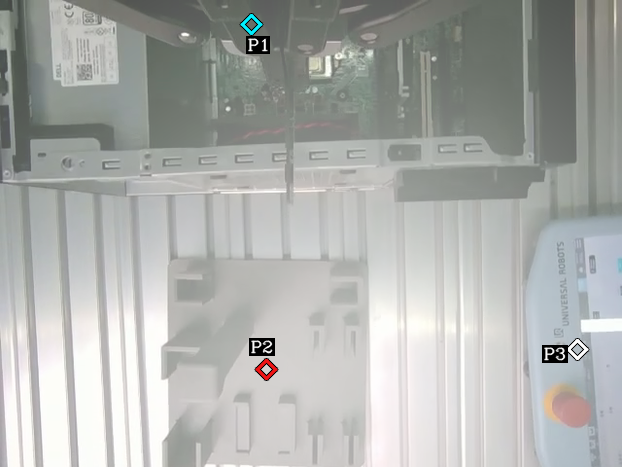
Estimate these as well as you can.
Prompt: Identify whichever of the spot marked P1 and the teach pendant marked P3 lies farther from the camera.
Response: the teach pendant marked P3

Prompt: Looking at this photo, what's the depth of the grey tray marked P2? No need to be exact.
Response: 16 inches

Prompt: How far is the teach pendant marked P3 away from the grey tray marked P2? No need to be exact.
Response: 12 inches

